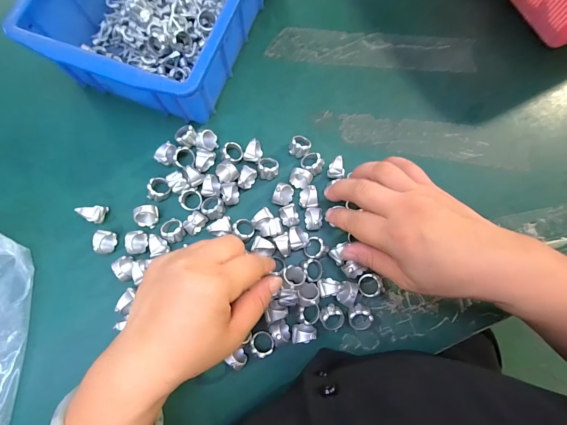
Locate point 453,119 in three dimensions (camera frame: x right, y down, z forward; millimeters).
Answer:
(180, -99, 307)

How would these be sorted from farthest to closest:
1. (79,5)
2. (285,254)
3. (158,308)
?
1. (79,5)
2. (285,254)
3. (158,308)

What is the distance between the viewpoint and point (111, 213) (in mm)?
287

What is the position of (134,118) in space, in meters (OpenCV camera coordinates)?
(-0.158, -0.099, 0.304)

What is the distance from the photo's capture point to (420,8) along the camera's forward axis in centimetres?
33.8

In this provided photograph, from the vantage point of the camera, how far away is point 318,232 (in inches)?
11.19

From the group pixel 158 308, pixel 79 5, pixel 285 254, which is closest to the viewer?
pixel 158 308

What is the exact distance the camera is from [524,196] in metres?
0.294

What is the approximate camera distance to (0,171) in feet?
0.980

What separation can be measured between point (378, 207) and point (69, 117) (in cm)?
32.9

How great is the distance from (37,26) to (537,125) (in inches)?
19.61

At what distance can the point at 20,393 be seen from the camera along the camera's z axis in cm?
25.3

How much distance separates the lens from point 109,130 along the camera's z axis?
0.302 meters

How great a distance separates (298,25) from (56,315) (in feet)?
1.292

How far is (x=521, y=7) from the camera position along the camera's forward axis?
0.318m

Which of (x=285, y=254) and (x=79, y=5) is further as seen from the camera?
(x=79, y=5)

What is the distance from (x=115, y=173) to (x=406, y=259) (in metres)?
0.285

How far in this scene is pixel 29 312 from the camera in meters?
0.261

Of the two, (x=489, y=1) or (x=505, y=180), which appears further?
(x=489, y=1)

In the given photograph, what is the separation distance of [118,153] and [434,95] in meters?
0.340

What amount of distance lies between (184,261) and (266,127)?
17.8cm

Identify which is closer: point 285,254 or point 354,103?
point 285,254

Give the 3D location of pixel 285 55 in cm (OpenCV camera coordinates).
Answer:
(0.2, -17.7, 32.4)
